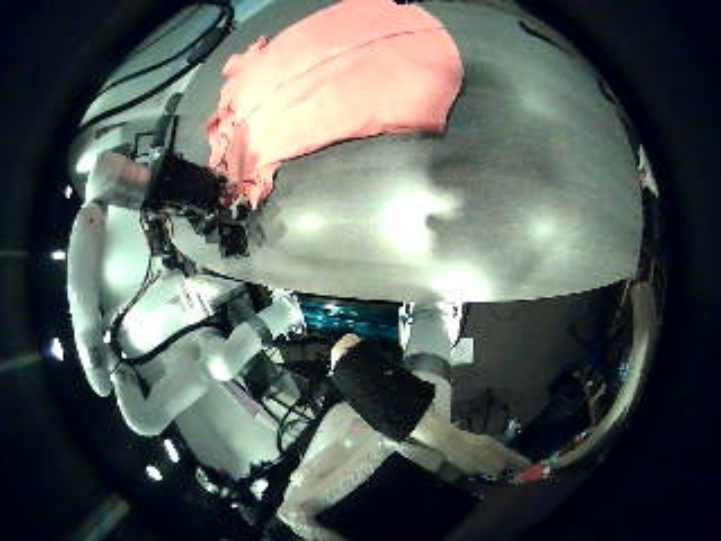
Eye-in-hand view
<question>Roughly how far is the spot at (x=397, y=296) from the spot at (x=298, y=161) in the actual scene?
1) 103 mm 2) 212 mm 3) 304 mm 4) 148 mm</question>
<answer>3</answer>
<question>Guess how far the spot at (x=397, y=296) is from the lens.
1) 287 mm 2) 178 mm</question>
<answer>1</answer>
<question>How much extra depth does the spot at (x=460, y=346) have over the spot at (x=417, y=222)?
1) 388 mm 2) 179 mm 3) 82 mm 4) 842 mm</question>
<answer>4</answer>
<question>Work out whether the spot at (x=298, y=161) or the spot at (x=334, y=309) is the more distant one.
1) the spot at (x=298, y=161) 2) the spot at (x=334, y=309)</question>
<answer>2</answer>
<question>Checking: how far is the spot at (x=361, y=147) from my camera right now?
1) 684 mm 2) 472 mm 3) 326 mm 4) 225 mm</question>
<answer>4</answer>
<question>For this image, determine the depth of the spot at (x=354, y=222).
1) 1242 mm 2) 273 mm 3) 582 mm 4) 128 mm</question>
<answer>2</answer>
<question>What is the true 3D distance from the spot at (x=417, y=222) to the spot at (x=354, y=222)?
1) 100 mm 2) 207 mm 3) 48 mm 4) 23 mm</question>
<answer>1</answer>
